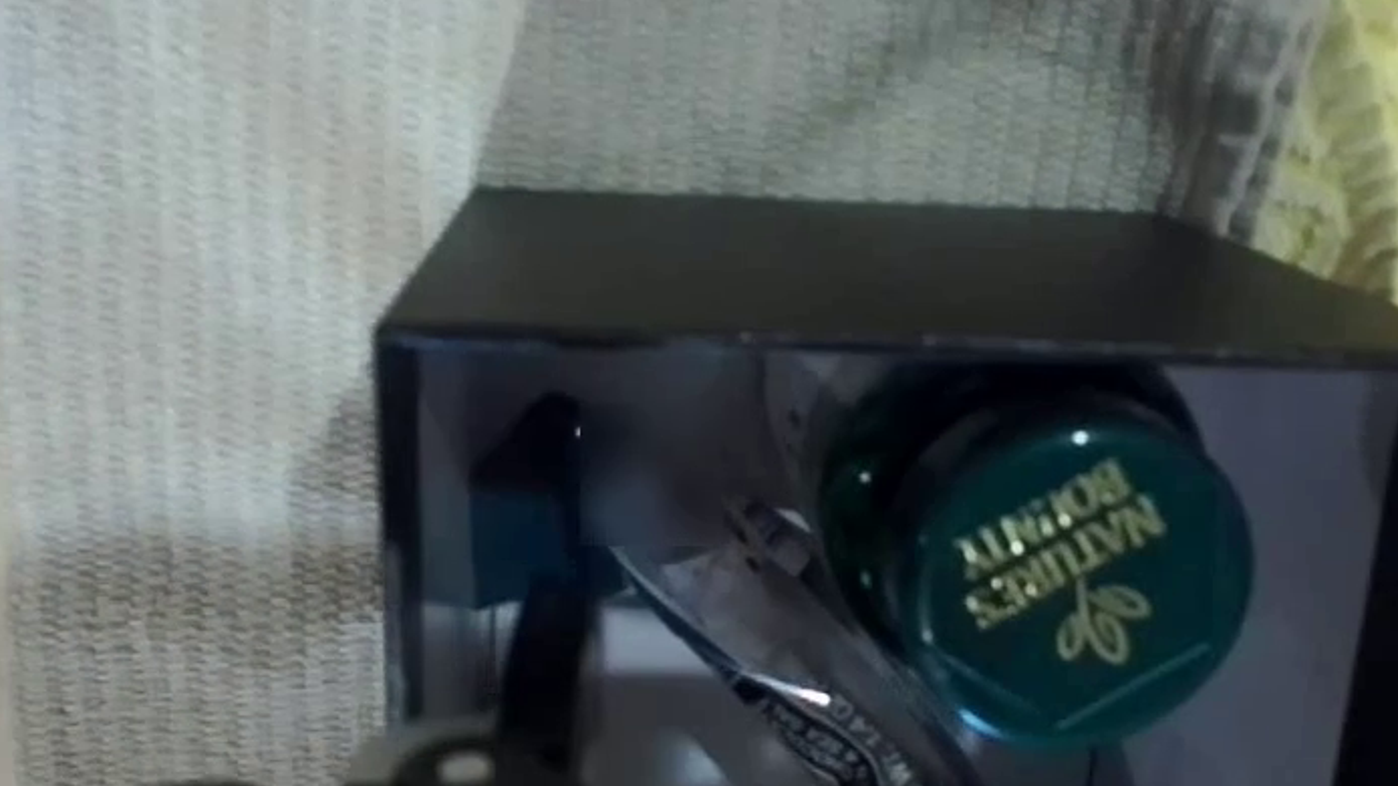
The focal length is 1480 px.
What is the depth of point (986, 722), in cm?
16.4
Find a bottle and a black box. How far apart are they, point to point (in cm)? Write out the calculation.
Bottle: pixel (1030, 520), depth ≈ 15.6 cm
Black box: pixel (617, 299), depth ≈ 16.6 cm
Difference across the image ≈ 5.1 cm
Depth difference = 16.6 − 15.6 = 1.0 cm
Total distance = √(difference across the image² + depth difference²) = √(5.1² + 1.0²) = 5.2 cm
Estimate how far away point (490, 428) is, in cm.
25.2
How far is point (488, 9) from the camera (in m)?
0.24
